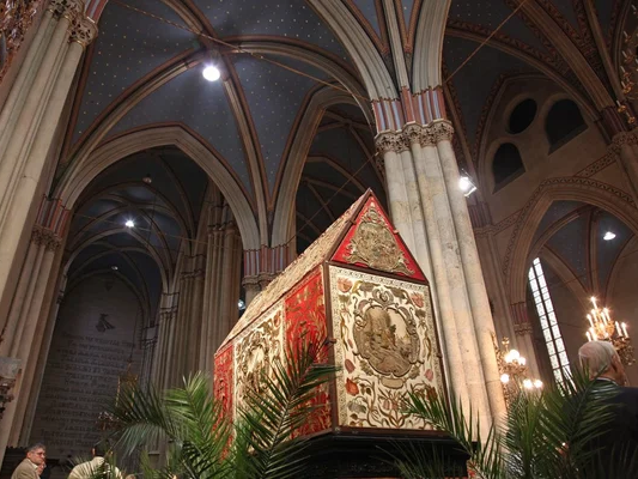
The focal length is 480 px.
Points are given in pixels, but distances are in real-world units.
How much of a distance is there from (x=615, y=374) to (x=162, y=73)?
11458mm

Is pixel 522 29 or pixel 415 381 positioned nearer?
pixel 415 381

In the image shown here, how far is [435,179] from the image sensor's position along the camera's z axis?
25.1ft

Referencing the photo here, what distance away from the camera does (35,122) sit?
4131mm

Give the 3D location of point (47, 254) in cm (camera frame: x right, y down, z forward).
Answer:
(-592, 33, 1030)

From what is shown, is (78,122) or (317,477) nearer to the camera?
(317,477)

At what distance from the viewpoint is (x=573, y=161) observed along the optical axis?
13303 millimetres

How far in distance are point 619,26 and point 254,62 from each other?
8.63 meters

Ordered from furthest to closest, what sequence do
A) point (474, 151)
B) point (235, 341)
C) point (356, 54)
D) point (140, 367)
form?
point (140, 367)
point (474, 151)
point (356, 54)
point (235, 341)

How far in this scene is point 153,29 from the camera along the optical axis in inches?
419

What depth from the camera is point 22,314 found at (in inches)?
367

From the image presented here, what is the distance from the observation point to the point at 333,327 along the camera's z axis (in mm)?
2668

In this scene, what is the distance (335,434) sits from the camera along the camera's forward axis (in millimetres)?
2373

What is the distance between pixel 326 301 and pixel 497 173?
1384 centimetres

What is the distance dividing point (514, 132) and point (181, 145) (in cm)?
989

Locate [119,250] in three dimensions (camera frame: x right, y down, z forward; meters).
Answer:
(-9.24, 0.53, 21.95)

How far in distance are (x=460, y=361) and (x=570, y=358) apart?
13781 mm

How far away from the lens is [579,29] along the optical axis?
11.8 meters

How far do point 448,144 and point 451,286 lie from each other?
2.52 meters

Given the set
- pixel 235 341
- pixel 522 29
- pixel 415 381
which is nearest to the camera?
pixel 415 381

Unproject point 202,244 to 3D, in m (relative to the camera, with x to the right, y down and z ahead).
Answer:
(-3.90, 0.18, 16.01)

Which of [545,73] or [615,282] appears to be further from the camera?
[615,282]

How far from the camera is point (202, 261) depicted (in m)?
15.8
